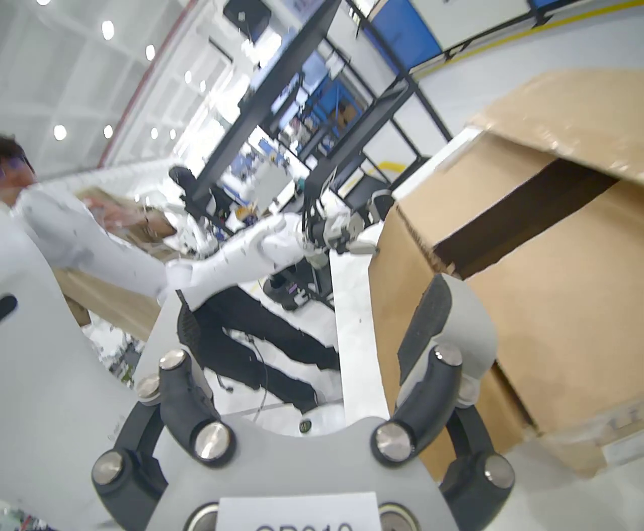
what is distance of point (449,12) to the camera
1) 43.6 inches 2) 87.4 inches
2
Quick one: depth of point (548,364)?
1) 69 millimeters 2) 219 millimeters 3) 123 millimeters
3
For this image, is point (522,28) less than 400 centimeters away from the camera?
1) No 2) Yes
2
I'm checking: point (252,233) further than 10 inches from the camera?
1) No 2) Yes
2
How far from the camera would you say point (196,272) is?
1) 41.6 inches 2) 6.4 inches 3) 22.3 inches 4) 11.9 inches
3
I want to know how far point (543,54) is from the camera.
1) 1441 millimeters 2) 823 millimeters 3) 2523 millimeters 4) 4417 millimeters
1
